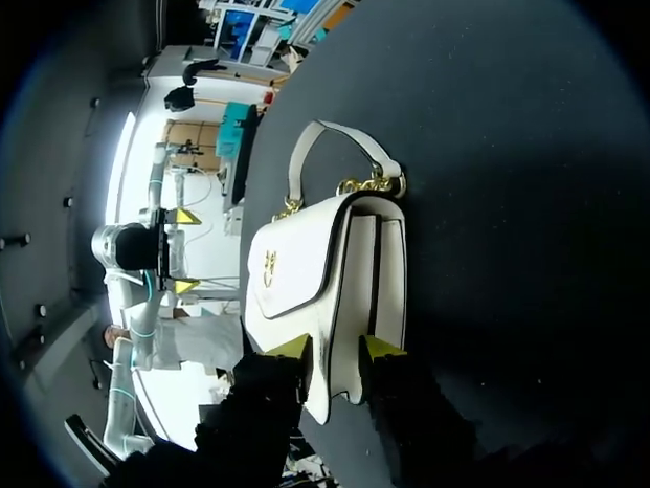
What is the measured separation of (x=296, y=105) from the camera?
33.9cm

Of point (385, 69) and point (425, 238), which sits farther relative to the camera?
point (385, 69)

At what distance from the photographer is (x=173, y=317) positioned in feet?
3.563

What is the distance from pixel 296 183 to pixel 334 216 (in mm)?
189

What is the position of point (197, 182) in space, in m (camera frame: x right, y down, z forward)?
(-1.665, -0.805, 2.464)

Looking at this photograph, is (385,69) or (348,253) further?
(385,69)

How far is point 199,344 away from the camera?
1.056 meters

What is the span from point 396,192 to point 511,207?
0.073m

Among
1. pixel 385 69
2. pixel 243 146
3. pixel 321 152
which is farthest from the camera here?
pixel 243 146

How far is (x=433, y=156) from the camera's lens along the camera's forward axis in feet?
0.366

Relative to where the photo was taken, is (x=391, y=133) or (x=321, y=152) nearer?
(x=391, y=133)

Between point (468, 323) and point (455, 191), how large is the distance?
6.9 centimetres

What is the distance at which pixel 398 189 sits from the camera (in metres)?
0.132

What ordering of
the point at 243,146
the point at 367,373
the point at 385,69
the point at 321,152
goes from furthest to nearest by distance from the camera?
the point at 243,146 > the point at 321,152 > the point at 385,69 > the point at 367,373

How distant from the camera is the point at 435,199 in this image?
0.364 ft

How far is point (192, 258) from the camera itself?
2.478 metres

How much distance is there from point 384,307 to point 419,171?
0.274ft

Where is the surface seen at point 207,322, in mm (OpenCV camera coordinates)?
(-721, 468, 1158)

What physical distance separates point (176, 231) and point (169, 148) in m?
0.732

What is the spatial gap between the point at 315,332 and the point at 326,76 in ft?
1.028

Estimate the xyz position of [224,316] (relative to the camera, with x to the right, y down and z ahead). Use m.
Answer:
(-0.646, 0.458, 1.258)

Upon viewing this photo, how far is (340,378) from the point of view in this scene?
0.105m

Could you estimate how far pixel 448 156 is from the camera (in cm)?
10.3
